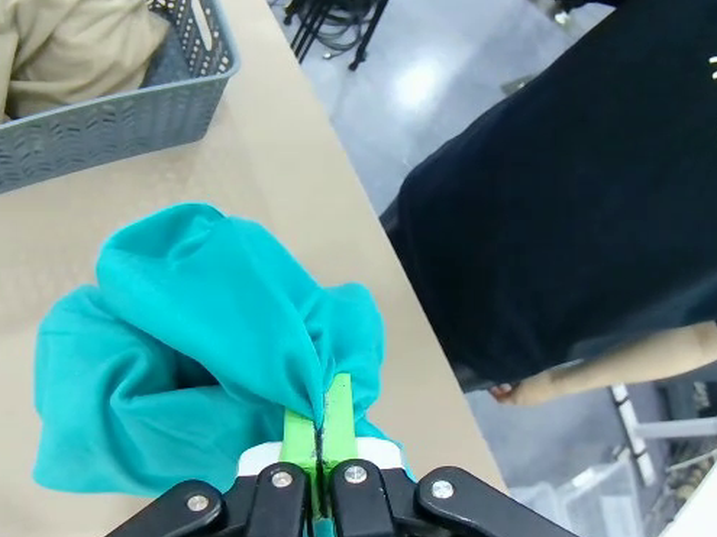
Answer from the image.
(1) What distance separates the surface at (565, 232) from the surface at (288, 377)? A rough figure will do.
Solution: about 0.42 m
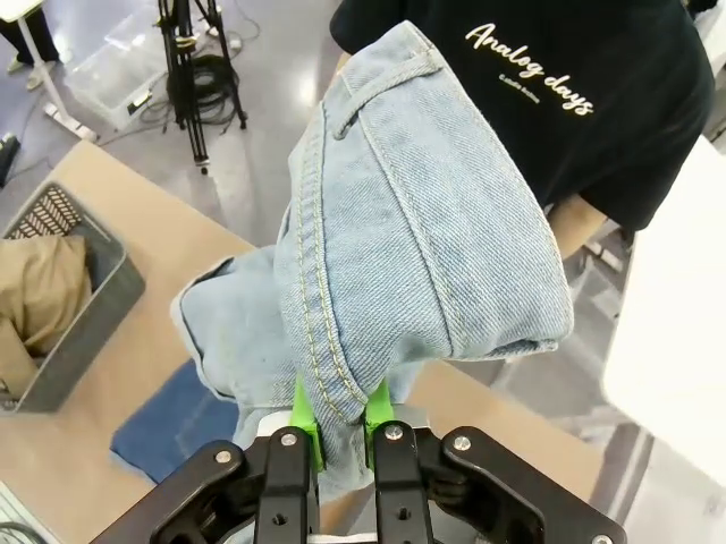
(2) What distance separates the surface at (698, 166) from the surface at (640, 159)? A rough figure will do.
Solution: about 1.07 m
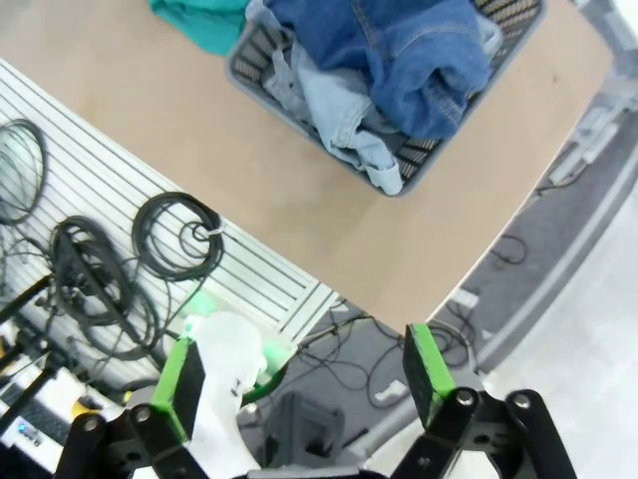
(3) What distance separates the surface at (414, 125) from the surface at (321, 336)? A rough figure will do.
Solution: about 1.35 m
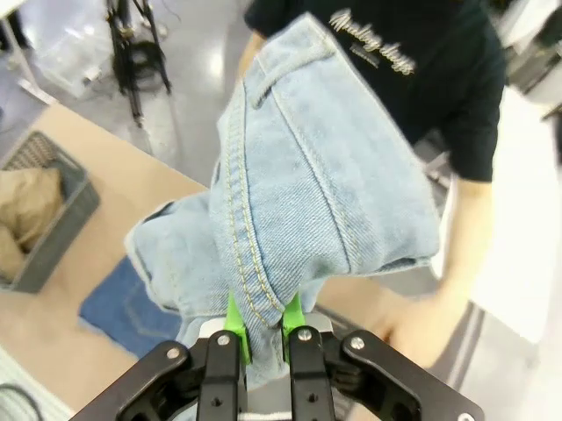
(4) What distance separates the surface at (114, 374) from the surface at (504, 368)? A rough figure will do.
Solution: about 1.74 m
